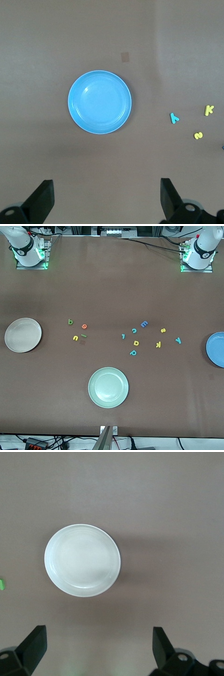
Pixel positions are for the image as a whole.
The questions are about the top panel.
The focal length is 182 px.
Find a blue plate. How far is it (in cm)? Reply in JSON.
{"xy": [100, 101], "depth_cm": 57.8}
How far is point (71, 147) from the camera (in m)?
0.611
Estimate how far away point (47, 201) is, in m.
0.138
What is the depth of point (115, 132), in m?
0.596
